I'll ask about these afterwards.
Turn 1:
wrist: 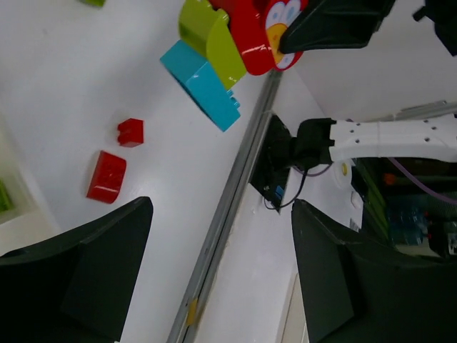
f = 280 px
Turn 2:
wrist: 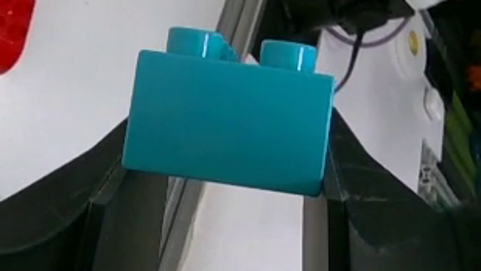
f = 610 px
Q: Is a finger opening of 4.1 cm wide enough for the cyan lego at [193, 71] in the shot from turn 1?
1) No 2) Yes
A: 2
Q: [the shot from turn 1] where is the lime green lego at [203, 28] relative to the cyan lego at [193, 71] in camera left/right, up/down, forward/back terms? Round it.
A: 1 cm to the right, 2 cm up and 1 cm back
